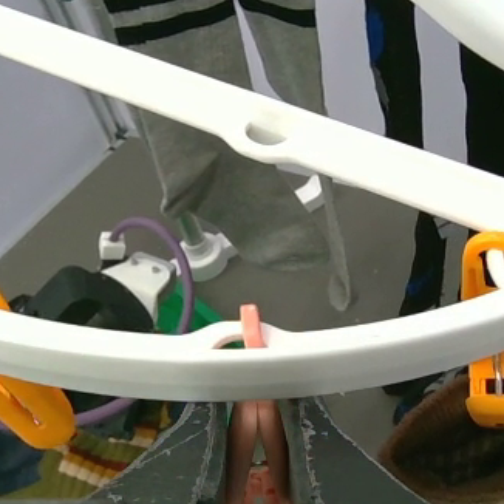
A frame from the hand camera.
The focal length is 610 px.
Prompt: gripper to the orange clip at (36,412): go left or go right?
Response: left

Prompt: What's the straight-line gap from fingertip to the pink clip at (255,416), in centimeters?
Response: 3 centimeters

